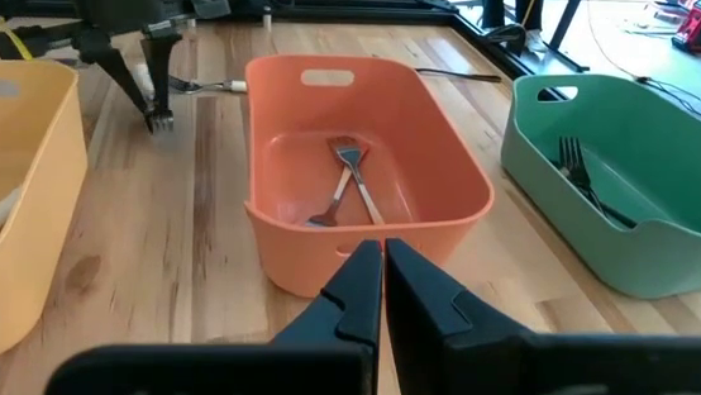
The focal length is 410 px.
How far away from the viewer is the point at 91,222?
286 mm

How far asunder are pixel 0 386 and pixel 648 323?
1.269ft

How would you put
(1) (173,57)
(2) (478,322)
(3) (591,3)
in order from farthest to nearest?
(3) (591,3)
(1) (173,57)
(2) (478,322)

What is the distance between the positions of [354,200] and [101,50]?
0.23 meters

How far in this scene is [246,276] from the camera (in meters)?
0.27

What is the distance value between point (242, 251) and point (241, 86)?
22.9 cm

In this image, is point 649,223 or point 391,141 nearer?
point 649,223

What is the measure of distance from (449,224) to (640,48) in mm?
4083

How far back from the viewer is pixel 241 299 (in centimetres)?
25.7

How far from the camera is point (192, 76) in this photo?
0.46m

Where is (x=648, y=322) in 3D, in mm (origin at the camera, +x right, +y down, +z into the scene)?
(204, 85, 285)

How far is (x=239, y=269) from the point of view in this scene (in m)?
0.28

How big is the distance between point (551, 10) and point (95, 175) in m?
3.85

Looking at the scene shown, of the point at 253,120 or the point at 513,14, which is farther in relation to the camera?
the point at 513,14

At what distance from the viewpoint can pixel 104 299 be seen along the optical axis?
245mm

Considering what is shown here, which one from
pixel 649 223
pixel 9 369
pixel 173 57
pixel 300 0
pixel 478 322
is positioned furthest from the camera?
pixel 300 0

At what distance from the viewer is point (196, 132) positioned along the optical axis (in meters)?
0.38

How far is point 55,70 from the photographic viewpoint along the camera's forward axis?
0.917 feet

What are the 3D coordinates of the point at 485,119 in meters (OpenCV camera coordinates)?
(0.154, -0.089, 0.471)

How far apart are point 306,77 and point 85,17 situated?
0.17 metres

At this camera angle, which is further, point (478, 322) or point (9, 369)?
point (9, 369)

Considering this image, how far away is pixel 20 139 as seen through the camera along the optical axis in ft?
1.01

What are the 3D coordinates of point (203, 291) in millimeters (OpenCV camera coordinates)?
(-93, 59, 258)
